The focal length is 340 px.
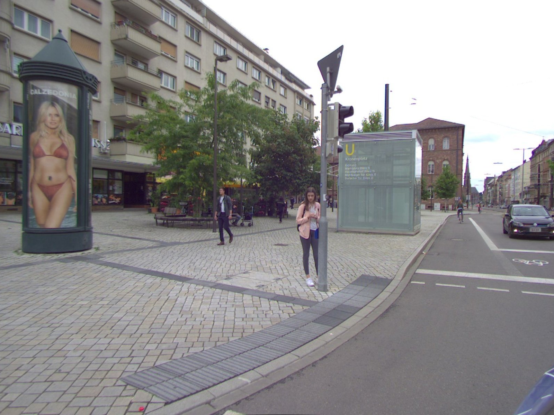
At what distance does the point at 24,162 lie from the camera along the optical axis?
832 cm

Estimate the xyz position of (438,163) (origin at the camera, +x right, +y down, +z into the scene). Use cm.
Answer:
(3336, -872, 7043)

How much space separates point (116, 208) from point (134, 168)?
11.4ft

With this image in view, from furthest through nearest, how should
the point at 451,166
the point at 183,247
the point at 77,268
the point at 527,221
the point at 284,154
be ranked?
the point at 451,166 > the point at 284,154 > the point at 527,221 > the point at 183,247 > the point at 77,268

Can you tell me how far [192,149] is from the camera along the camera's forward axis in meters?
14.8

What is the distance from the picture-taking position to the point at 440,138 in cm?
7026

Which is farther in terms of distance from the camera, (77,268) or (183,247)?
(183,247)

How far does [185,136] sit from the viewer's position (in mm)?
16359

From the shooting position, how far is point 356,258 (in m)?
8.58

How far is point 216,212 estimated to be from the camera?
441 inches

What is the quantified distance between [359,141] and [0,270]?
43.7ft

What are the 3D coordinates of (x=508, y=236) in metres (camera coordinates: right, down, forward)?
(10.22, 1.23, 15.08)

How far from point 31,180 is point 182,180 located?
7.05 m

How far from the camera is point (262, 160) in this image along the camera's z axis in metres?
27.4

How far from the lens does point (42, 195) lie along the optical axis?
27.0 ft

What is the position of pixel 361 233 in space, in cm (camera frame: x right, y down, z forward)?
(371, 111, 1510)

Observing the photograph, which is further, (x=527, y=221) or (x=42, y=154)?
(x=527, y=221)

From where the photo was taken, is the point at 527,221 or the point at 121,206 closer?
the point at 527,221

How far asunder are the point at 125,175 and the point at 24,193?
24.5m

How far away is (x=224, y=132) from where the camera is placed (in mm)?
15901

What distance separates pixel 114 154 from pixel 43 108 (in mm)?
18601

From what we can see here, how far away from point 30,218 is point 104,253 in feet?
5.97

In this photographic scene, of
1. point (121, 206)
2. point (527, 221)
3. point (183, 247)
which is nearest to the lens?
point (183, 247)
